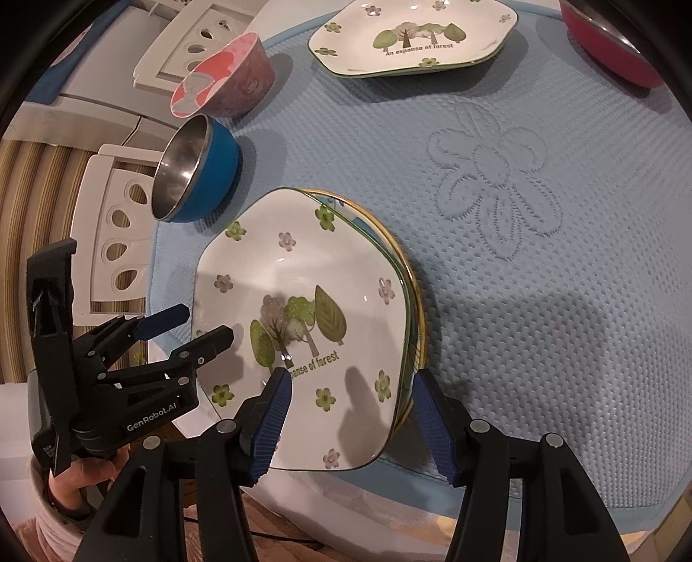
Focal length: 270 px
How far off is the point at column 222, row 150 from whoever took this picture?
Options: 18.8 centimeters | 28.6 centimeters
18.8 centimeters
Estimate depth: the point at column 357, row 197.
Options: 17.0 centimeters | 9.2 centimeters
17.0 centimeters
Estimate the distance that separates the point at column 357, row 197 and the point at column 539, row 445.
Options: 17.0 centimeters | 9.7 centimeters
17.0 centimeters
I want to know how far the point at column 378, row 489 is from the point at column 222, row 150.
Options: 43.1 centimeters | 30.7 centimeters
30.7 centimeters
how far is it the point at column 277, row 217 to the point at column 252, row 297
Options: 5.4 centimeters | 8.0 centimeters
5.4 centimeters
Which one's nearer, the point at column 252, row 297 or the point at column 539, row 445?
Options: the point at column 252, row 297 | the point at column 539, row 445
the point at column 539, row 445
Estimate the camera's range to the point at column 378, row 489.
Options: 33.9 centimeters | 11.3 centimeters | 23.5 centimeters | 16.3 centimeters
16.3 centimeters
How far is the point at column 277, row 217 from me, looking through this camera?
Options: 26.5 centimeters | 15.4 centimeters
15.4 centimeters
